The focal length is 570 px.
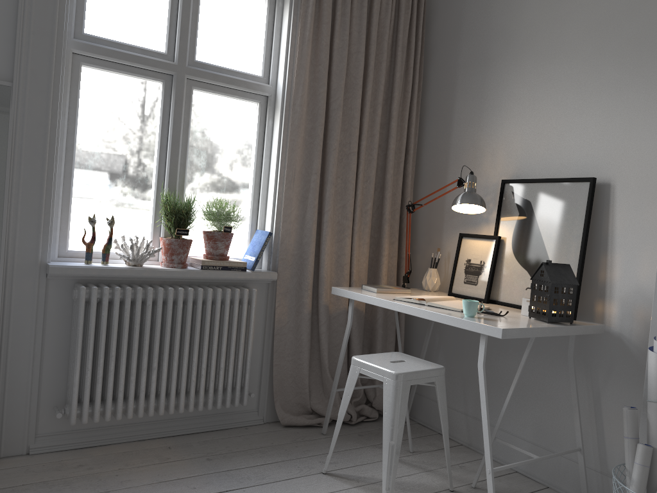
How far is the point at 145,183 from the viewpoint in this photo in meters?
2.77

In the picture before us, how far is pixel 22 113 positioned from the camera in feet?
7.65

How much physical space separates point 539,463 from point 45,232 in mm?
2429

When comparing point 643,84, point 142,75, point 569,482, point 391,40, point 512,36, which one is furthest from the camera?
point 391,40

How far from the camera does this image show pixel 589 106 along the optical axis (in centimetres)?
251

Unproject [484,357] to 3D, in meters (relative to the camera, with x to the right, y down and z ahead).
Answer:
(0.58, 0.42, 2.12)

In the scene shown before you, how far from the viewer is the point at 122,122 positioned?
2685 millimetres

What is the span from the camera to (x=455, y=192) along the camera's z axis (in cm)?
316

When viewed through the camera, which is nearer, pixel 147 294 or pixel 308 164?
pixel 147 294

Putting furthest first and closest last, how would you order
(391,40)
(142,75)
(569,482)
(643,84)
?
(391,40)
(142,75)
(569,482)
(643,84)

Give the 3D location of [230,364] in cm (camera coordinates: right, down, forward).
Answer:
(-48, 59, 281)

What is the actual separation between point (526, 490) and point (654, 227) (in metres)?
1.25

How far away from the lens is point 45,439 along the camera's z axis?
8.15 feet

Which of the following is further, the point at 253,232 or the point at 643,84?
the point at 253,232

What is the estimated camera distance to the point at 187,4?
9.06 feet

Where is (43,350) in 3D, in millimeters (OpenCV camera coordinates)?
(-1234, 460, 2461)

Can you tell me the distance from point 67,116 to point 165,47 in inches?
23.0

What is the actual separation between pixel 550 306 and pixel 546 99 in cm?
105

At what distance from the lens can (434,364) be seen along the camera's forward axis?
2.47 m

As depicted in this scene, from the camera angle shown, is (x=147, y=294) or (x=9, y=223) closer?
(x=9, y=223)

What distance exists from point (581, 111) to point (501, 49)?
0.62 meters

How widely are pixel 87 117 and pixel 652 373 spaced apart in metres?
2.53

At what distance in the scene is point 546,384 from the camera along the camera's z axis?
2.62 metres
